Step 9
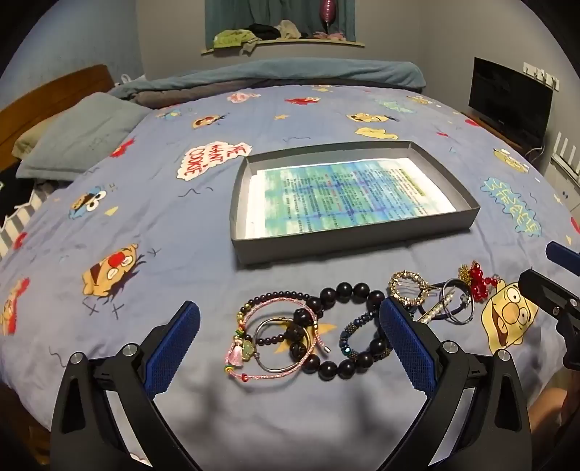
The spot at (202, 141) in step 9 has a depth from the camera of 47.5 cm.
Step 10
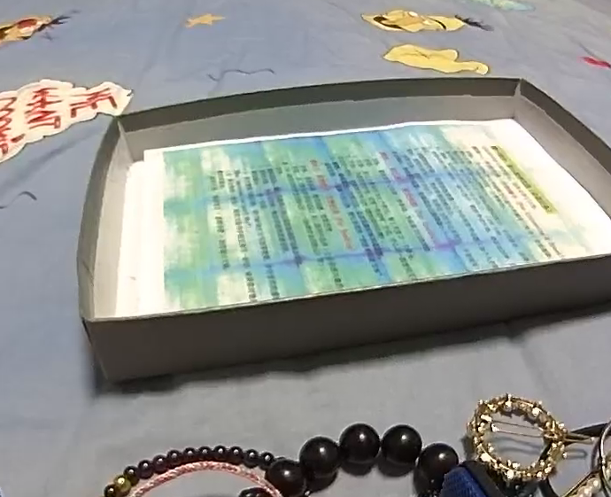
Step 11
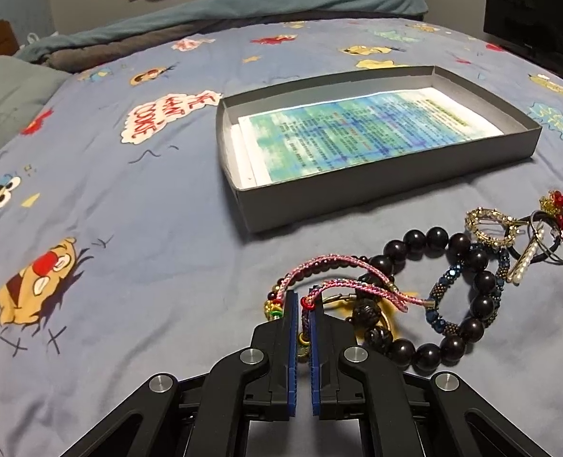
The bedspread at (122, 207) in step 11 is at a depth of 23.7 cm.
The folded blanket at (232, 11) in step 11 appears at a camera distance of 89.9 cm.
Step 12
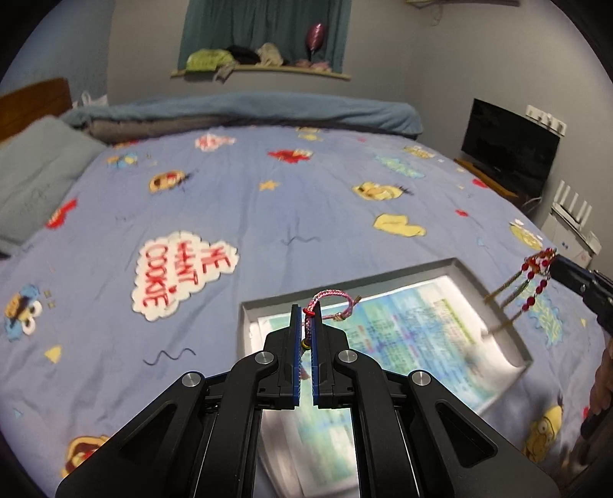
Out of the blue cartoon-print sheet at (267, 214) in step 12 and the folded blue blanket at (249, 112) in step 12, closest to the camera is the blue cartoon-print sheet.
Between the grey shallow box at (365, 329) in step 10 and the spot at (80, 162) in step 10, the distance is 23.4 cm.
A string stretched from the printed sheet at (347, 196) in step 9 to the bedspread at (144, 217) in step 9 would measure 30.4 cm.
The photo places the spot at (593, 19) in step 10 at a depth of 71.7 cm.
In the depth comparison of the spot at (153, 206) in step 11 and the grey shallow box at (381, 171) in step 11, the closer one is the grey shallow box at (381, 171) in step 11.
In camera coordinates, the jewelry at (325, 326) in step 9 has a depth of 17.6 cm.
